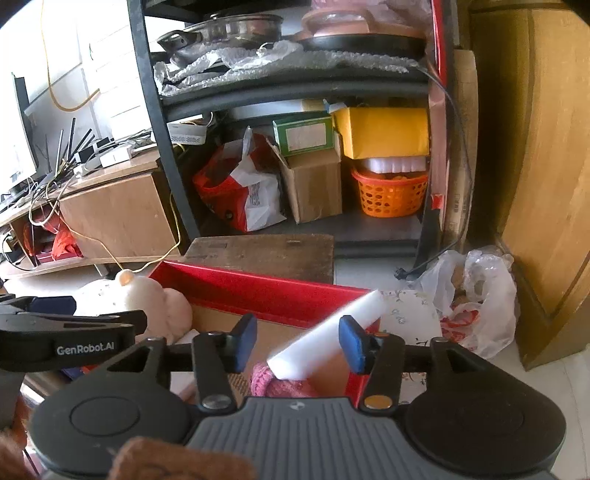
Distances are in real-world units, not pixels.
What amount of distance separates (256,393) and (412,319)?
0.643ft

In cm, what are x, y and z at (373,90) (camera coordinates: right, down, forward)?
(13.1, -28.5, 39.6)

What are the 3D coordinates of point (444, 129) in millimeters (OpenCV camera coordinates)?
(254, -220, 390)

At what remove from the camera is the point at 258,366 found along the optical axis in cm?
23.7

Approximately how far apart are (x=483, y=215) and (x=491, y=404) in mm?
811

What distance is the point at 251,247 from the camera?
0.47 meters

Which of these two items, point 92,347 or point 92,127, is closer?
point 92,347

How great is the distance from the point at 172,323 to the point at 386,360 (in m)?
0.27

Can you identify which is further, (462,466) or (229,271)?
(229,271)

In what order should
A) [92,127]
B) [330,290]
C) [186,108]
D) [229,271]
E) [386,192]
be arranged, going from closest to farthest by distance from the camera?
1. [330,290]
2. [229,271]
3. [186,108]
4. [386,192]
5. [92,127]

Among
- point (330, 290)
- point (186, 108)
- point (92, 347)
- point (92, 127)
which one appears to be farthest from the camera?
point (92, 127)

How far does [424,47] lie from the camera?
0.34 m

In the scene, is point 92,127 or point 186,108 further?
point 92,127

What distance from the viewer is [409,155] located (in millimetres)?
533

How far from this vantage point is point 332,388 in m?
0.25

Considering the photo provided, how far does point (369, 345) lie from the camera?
0.09 metres

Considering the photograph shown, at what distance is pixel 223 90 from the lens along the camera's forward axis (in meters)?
0.42

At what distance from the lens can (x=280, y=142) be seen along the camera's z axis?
1.936 feet

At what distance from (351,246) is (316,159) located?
21.7 cm

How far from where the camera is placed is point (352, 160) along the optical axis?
2.085 ft

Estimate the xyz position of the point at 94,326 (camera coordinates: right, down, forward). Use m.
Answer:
(-0.112, 0.039, 0.119)

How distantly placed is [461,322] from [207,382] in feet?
1.74

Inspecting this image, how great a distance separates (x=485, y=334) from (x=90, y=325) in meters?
0.47
